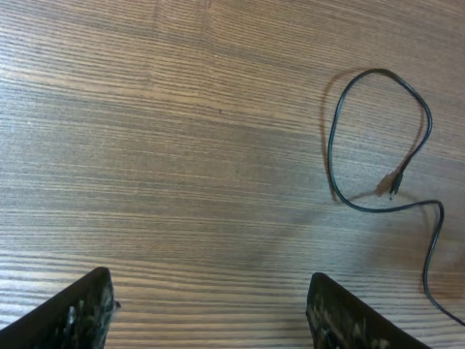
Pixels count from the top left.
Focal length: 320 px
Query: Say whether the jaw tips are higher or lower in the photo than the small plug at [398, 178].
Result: The jaw tips are lower in the photo.
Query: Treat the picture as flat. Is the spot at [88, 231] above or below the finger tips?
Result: The spot at [88, 231] appears above the finger tips in the picture.
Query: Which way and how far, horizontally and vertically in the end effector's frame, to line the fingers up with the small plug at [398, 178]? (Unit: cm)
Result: In the gripper's frame, pointing the fingers straight at the small plug at [398, 178] calls for a shift of 17.9 centimeters to the right and 6.4 centimeters down.
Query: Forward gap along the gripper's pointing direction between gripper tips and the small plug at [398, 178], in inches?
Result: The remaining forward travel before the fingers are even with the small plug at [398, 178] is 7.9 inches.
